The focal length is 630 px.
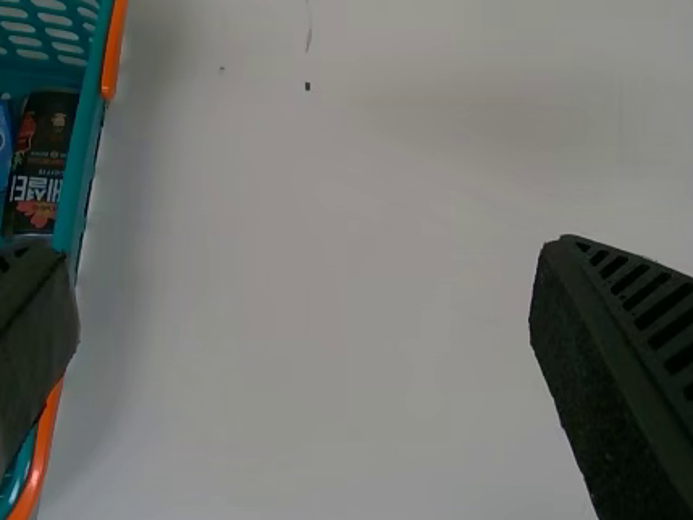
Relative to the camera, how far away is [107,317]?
0.379 m

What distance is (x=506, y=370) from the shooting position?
408mm

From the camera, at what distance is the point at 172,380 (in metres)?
0.378

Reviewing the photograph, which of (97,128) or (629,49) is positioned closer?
(97,128)

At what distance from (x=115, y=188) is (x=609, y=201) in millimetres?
333

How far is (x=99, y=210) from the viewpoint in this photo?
389 millimetres

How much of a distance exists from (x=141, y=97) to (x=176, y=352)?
0.544ft

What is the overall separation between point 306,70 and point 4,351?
36.4cm

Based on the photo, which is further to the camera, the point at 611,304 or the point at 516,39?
the point at 516,39

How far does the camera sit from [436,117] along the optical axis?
1.415 ft

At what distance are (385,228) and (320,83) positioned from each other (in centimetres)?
11.0

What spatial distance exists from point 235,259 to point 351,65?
15.7 cm

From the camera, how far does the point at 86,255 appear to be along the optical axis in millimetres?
383

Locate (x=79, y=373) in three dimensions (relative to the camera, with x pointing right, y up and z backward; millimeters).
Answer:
(-155, -66, -372)

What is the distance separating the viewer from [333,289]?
40.1 centimetres

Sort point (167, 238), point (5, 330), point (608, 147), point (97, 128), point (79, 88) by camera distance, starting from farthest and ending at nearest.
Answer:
point (79, 88)
point (608, 147)
point (167, 238)
point (97, 128)
point (5, 330)

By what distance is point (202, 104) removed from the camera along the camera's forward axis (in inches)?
16.11

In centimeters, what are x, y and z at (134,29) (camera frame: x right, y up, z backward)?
(-14.3, 15.5, -41.1)

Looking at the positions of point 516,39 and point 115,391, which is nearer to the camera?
point 115,391

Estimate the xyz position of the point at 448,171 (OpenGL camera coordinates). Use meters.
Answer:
(0.069, 0.060, -0.425)

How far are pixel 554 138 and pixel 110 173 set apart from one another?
0.303m

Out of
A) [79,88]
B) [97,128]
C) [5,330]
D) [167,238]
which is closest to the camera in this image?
[5,330]

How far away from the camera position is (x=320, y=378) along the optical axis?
391 mm
